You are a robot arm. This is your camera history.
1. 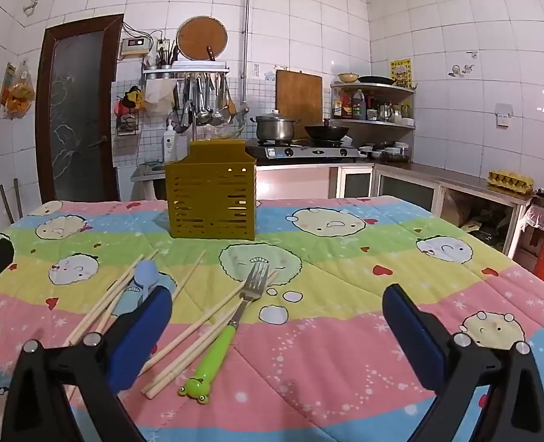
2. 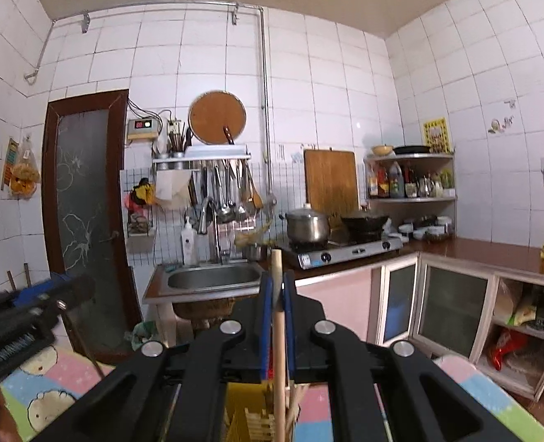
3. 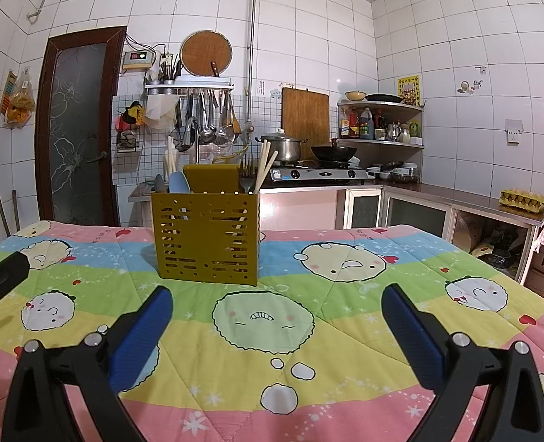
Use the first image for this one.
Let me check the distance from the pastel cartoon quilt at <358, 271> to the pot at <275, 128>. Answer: Approx. 1341 millimeters
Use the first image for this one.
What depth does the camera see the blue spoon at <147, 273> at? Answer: Approx. 297 millimeters
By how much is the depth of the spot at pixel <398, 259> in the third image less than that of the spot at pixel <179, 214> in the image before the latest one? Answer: 1093 millimeters
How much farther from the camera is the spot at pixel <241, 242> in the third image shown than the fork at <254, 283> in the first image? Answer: 48 millimeters
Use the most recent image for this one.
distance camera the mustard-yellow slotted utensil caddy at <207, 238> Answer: Approx. 344 millimeters
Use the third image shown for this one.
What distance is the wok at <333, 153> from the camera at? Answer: Approx. 1589 millimeters
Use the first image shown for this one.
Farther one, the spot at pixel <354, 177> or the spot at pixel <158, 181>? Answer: The spot at pixel <354, 177>
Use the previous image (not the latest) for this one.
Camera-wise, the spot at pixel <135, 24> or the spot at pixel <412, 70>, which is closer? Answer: The spot at pixel <135, 24>
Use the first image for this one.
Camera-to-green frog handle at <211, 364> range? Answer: Approx. 176 millimeters
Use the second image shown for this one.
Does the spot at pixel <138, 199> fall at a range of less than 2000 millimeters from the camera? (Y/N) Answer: Y
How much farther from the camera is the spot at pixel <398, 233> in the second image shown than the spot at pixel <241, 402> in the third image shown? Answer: 1715 millimeters
